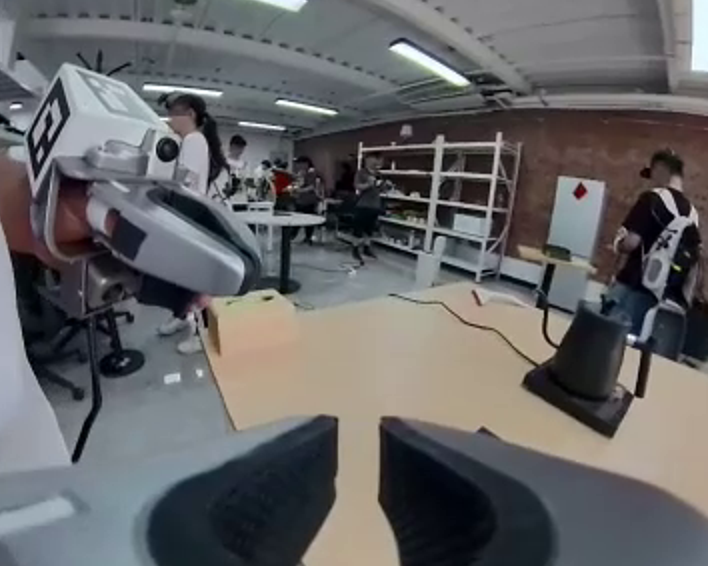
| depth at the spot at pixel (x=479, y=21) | 2.20 metres. |
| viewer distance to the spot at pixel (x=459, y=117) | 4.36 metres. |
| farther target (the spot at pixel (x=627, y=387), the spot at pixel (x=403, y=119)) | The spot at pixel (x=403, y=119). |
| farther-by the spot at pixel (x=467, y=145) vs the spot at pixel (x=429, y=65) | 1.17 metres. |
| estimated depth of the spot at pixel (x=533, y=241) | 3.75 metres. |
